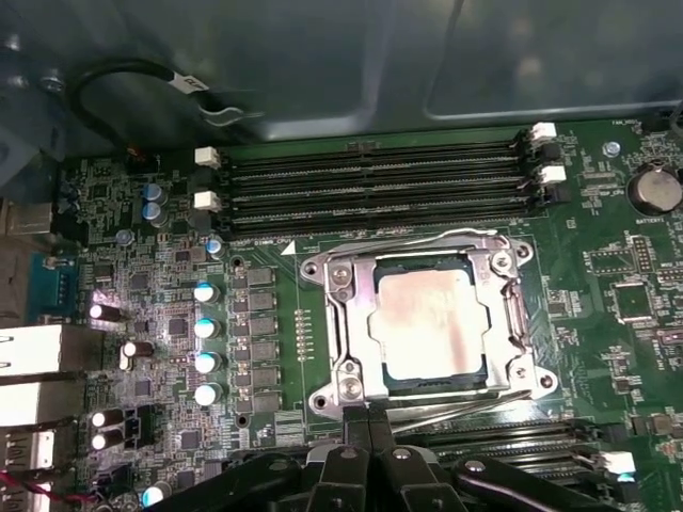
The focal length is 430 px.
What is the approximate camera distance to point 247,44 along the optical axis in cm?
14.3

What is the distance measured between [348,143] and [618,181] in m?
0.128

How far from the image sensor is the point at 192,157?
0.648ft

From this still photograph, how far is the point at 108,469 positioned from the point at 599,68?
0.827 feet

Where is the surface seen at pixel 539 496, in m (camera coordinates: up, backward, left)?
(-0.052, -0.092, -0.044)

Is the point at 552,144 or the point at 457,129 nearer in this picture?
the point at 552,144

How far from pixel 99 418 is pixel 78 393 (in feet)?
0.055

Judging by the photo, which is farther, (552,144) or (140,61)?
(552,144)

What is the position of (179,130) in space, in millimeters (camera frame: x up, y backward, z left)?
(57, -185, 70)

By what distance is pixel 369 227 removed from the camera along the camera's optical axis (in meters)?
0.189

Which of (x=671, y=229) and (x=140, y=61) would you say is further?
(x=671, y=229)

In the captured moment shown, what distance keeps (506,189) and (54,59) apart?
0.181 metres

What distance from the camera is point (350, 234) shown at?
0.621 feet

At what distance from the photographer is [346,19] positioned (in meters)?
0.136

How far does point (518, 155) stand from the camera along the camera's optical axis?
0.633ft

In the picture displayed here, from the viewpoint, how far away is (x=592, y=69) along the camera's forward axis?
0.555ft

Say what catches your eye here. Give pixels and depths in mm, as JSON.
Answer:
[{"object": "cpu cover", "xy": [362, 320], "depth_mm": 174}, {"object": "thin silver locking lever", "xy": [476, 409], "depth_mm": 171}]

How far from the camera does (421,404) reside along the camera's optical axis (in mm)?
171
